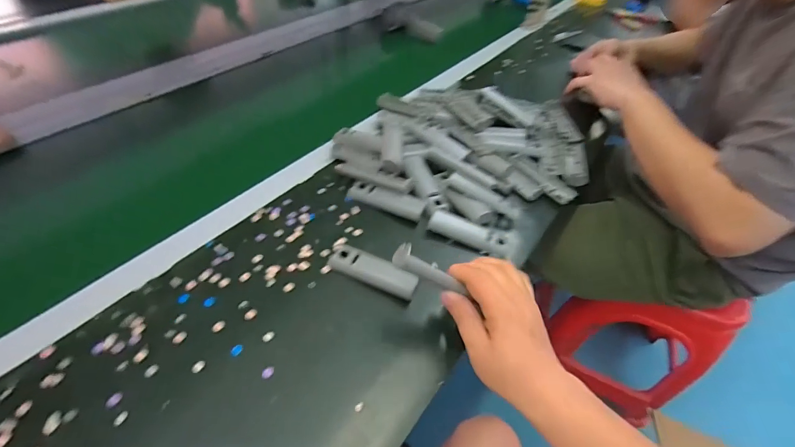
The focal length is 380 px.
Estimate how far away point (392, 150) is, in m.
0.541
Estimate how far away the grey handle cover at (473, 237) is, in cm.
47.5
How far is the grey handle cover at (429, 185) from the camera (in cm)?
52.6
